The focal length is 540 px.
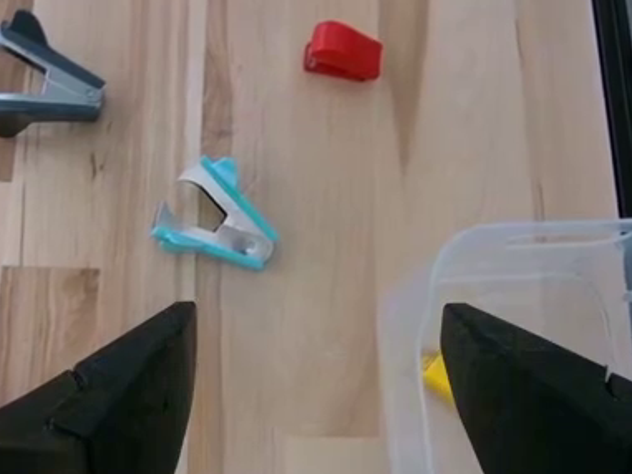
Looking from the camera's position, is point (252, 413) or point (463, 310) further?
point (252, 413)

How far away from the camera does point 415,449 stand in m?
0.258

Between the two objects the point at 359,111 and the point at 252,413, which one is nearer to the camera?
the point at 252,413

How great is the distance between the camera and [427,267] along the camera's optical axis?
10.94 inches

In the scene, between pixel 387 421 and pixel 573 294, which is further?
pixel 573 294

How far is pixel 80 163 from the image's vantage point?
252 mm

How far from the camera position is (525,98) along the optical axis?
1.021 feet

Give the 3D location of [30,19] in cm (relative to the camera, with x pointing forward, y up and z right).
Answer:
(23.7, 10.1, -13.1)

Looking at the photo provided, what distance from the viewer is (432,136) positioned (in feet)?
0.965

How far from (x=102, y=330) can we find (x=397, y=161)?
0.170 metres

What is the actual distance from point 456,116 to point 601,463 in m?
0.257

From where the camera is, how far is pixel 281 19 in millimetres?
290

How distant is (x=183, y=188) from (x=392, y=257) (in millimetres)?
110

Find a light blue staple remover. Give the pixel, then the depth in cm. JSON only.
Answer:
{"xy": [249, 244], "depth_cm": 24.9}

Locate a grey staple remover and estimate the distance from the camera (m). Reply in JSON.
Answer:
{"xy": [75, 91], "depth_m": 0.244}

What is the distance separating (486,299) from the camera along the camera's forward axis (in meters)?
0.281

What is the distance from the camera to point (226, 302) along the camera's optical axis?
253 millimetres

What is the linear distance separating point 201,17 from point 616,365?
0.926 feet

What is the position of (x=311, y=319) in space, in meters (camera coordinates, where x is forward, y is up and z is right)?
(0.260, -0.040, -0.003)
